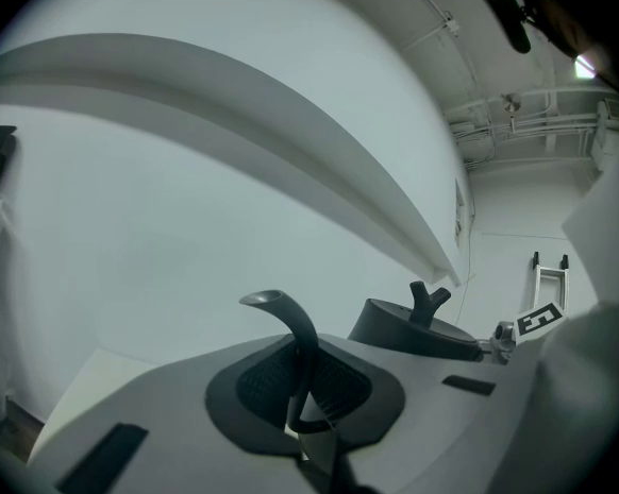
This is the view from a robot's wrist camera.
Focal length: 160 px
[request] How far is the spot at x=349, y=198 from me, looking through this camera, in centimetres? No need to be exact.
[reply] 56 centimetres
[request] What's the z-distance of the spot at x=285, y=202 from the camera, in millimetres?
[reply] 432 millimetres
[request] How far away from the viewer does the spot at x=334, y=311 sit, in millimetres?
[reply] 553 millimetres
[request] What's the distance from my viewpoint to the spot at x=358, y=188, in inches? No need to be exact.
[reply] 22 inches
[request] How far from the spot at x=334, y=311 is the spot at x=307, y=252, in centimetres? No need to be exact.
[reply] 25 centimetres
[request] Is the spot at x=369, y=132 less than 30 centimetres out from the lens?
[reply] No
